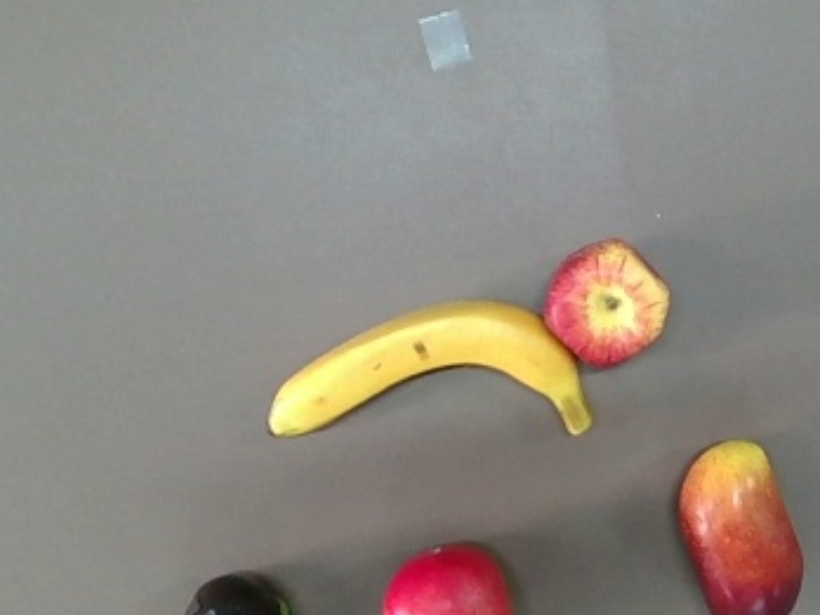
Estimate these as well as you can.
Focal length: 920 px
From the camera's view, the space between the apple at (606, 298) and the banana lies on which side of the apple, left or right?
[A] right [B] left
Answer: B
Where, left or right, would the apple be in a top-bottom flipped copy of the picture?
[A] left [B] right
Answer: B
